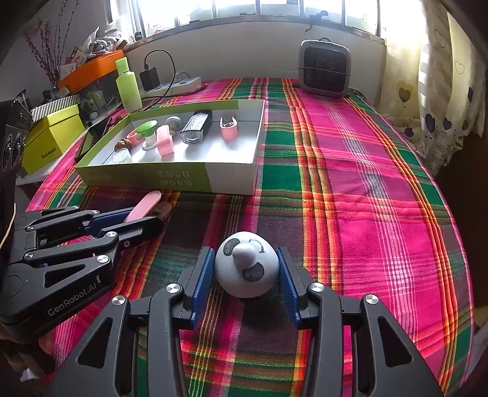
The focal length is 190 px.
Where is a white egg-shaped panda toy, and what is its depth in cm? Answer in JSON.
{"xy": [246, 267], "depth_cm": 9.7}
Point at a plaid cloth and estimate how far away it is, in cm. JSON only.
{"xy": [344, 193], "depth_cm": 15.8}
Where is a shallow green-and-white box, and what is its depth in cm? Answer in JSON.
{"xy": [214, 165], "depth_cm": 14.5}
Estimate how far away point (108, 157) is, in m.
0.24
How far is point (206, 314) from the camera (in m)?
0.10
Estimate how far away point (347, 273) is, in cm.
11.2
